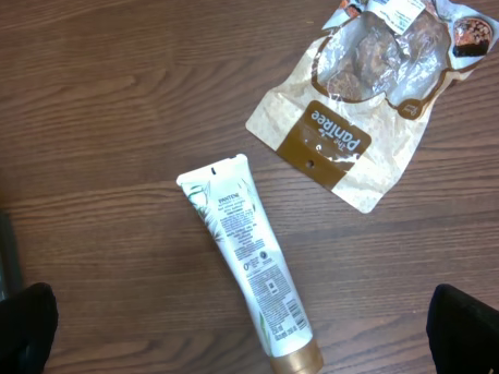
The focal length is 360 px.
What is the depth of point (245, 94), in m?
0.383
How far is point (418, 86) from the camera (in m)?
0.342
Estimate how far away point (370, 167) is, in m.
0.355
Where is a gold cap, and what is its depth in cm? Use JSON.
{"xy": [308, 357], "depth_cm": 31.4}
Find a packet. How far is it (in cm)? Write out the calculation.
Position in the image: (340, 119)
Endpoints: (319, 38), (429, 117)
Size in the image = √((429 − 319)² + (117 − 38)²) = 135 px
Real size ≈ 13.8 cm
Distance from the camera = focal length × real size ÷ size in the image = 360 × 13.8 ÷ 135 = 36.8 cm
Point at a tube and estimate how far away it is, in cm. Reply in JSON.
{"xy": [217, 184], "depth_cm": 34.9}
